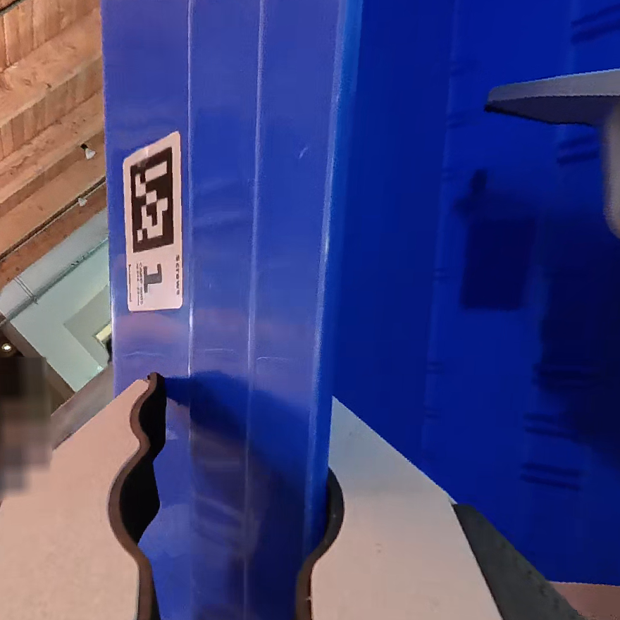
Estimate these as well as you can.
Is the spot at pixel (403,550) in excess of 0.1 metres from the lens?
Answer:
no
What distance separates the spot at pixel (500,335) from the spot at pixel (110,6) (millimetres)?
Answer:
192 millimetres
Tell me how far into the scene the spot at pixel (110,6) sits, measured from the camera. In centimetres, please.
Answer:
15.9 centimetres
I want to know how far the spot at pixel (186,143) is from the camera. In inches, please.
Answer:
5.2 inches
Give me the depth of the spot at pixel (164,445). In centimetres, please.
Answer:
12.5 centimetres
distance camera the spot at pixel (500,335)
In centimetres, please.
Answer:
26.7 centimetres
